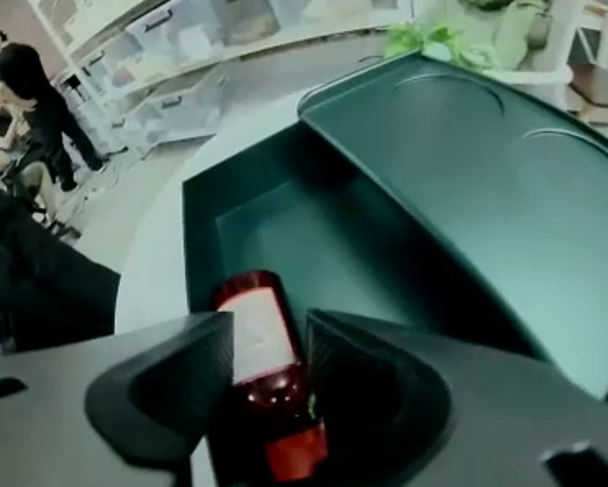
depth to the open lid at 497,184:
10.5 centimetres
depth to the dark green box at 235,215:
21.7 centimetres
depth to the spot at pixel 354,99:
16.6 centimetres
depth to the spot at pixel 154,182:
145.0 centimetres
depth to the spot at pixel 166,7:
59.2 centimetres
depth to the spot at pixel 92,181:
169.9 centimetres
